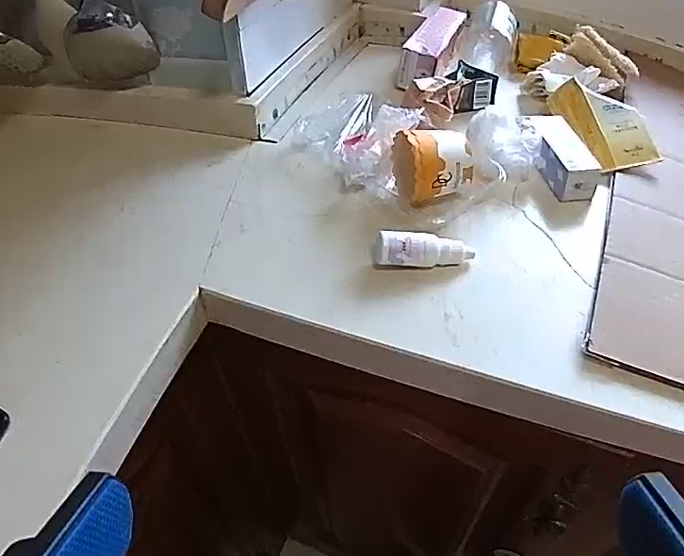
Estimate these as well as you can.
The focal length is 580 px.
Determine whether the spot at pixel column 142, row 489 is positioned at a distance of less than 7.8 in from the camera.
No
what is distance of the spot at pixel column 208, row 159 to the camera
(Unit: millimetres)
537 mm
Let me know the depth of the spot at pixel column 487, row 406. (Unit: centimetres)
39.2 cm
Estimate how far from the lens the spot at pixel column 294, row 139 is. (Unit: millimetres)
552 mm
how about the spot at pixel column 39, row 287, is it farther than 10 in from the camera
Yes
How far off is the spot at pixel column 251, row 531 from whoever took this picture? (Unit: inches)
30.4 in
